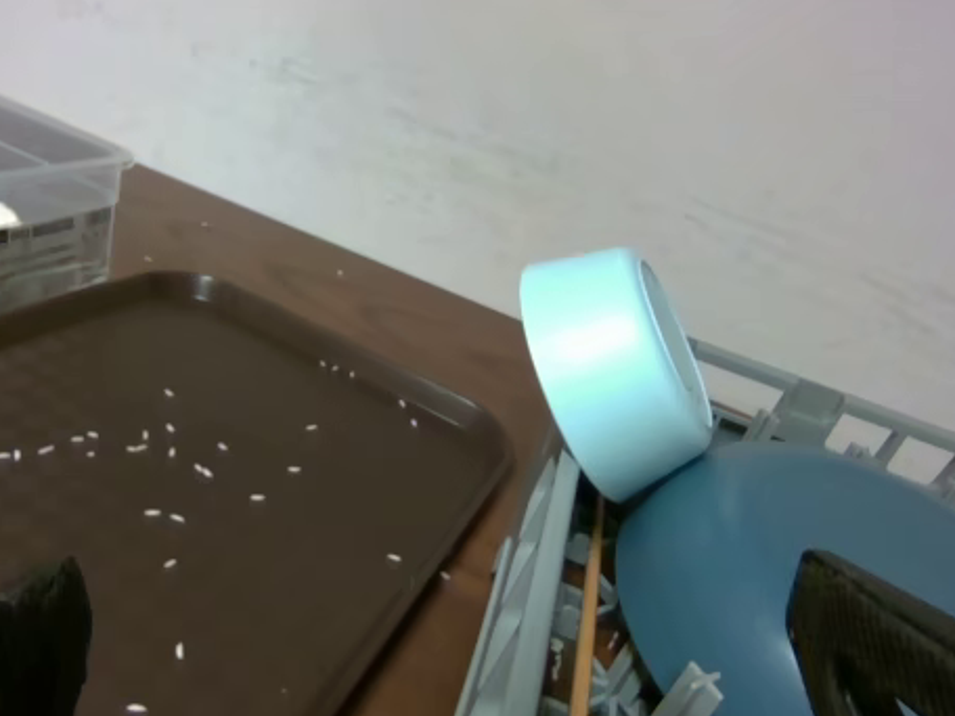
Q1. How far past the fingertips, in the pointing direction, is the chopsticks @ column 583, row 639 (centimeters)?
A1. 14.7 centimeters

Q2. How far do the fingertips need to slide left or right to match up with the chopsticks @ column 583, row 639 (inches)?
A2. right by 2.4 inches

